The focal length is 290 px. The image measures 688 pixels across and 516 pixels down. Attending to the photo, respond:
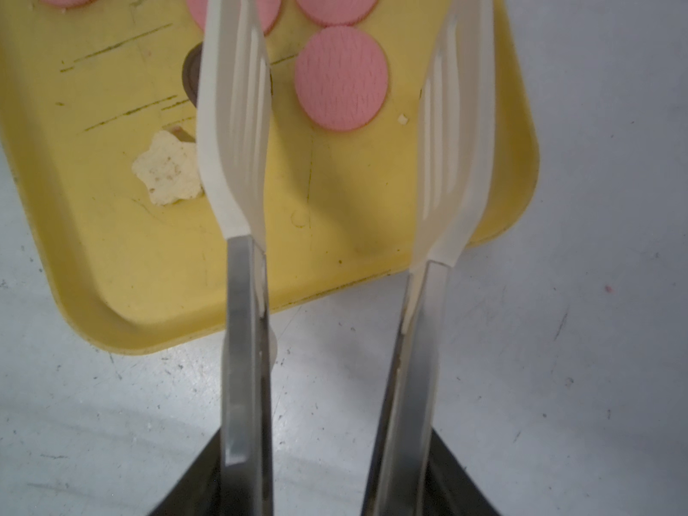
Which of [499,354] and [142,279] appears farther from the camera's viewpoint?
[499,354]

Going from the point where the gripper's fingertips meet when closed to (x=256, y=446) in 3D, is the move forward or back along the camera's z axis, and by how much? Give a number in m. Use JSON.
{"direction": "back", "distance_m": 0.036}

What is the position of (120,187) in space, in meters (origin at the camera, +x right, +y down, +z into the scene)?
(-0.102, -0.030, 0.125)

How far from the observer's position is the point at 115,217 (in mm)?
125

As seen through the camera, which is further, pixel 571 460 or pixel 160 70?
pixel 571 460

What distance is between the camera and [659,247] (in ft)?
0.516

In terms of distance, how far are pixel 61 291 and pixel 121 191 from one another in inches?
1.86

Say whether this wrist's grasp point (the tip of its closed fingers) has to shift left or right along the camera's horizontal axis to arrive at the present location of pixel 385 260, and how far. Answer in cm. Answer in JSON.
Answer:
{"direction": "right", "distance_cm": 2.4}

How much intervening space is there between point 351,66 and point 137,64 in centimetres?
9.6

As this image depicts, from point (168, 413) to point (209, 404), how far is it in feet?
0.066

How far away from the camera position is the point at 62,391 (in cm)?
12.9

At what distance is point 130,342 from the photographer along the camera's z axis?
0.122 metres

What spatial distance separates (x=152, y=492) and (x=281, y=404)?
0.075 meters

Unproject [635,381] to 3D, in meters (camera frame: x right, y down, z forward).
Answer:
(0.149, 0.059, 0.159)

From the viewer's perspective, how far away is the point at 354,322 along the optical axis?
0.465 feet

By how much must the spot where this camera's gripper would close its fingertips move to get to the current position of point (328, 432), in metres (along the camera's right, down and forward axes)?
(-0.002, 0.030, 0.048)

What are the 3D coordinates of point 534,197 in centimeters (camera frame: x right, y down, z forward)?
(9.3, -2.8, 14.9)

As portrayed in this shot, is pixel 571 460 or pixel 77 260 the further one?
pixel 571 460

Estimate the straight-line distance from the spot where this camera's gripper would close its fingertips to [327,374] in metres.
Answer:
0.046

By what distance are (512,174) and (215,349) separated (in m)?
0.162

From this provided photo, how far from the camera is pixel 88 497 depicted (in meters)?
0.132

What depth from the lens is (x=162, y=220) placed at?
0.127 m

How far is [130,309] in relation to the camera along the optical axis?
0.128 meters

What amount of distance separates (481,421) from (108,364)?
0.608ft

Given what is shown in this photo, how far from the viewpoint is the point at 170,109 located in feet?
0.409
